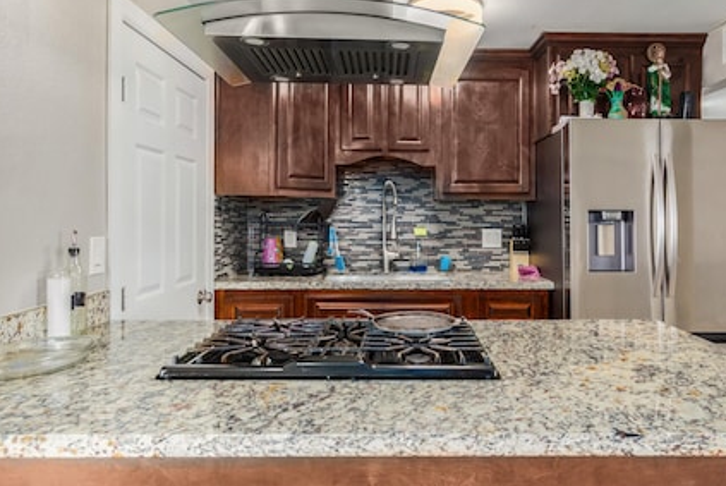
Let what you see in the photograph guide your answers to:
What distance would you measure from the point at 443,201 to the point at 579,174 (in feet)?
3.45

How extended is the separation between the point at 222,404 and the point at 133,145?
1425mm

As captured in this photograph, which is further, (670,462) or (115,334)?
(115,334)

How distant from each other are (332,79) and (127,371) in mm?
1027

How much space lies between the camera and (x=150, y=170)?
2376 millimetres

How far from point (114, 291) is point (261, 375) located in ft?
3.56

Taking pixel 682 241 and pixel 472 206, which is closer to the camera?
pixel 682 241

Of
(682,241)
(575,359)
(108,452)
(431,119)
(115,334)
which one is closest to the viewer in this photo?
(108,452)

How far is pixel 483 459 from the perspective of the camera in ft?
3.39

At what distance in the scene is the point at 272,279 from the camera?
10.8 feet

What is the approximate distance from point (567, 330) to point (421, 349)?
1.87 feet

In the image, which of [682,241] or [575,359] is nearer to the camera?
[575,359]

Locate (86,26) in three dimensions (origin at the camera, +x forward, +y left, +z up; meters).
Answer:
(1.85, 0.88, 0.70)

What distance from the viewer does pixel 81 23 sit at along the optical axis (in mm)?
1819

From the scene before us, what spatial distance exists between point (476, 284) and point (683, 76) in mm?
1691

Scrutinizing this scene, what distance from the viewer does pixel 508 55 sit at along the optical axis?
3.30m

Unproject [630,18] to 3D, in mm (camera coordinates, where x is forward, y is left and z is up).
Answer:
(2762, -1391, 1167)

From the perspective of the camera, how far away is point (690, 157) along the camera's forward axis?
8.93ft

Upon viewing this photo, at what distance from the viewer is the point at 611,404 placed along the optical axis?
1.02 metres

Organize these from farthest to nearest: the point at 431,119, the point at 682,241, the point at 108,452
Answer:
the point at 431,119
the point at 682,241
the point at 108,452

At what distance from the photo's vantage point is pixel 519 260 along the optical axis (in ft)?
11.1

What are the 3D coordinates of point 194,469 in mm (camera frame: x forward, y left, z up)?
(1063, 296, -401)

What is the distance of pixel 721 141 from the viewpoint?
2.71 meters
